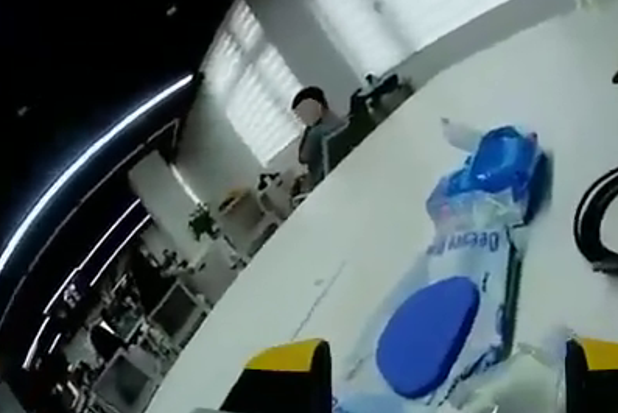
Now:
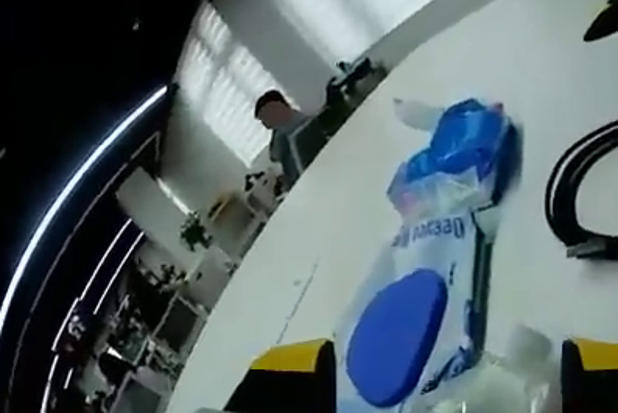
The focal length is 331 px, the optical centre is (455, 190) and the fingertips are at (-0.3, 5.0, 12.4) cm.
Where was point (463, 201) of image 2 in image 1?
[498, 218]
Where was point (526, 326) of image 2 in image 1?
[564, 326]
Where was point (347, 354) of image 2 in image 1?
[377, 350]
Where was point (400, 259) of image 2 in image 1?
[434, 265]
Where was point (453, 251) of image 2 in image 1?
[487, 262]
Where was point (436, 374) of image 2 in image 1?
[467, 368]
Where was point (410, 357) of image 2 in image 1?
[442, 353]
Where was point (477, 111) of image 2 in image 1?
[513, 138]
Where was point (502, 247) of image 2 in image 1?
[531, 261]
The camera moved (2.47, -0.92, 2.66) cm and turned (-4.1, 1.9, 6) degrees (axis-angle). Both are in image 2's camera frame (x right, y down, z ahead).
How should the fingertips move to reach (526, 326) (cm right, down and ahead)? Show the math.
Match in image 1: (564, 326)
Lens distortion: too large to triangulate
Depth ≈ 18.4 cm
Right of the camera ≈ 4.3 cm
Down from the camera ≈ 8.2 cm
Offset = (right, down, depth) − fingertips = (4.3, 8.2, 18.4) − (-0.3, 5.0, 12.4) = (4.6, 3.2, 6.0) cm
Is that point where the fingertips would close? no
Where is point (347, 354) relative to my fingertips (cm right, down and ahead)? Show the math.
Match in image 1: (377, 350)
Lens distortion: too large to triangulate
Depth ≈ 22.9 cm
Right of the camera ≈ -8.5 cm
Down from the camera ≈ 12.9 cm
Offset = (right, down, depth) − fingertips = (-8.5, 12.9, 22.9) − (-0.3, 5.0, 12.4) = (-8.2, 7.9, 10.5) cm
Is that point where the fingertips would close? no
